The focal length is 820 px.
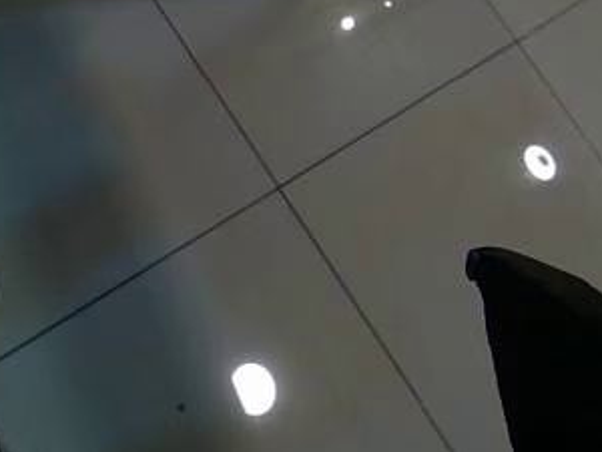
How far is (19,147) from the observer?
0.80 m

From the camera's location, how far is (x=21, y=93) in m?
0.82

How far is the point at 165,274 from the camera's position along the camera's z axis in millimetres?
848

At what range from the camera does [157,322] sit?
0.83 m

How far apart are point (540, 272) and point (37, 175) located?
75.9 cm

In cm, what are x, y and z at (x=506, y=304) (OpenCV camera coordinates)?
(2.6, 1.0, 11.1)

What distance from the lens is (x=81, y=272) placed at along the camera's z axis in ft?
2.64

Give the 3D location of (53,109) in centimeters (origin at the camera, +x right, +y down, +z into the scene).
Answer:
(-26.2, -12.3, 83.1)

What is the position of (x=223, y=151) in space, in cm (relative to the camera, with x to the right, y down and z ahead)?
(-8.8, -8.5, 92.1)

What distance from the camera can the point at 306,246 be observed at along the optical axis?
36.75 inches

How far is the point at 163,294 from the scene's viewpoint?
2.763ft

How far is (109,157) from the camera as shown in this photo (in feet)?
2.79

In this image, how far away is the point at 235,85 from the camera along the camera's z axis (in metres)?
0.95
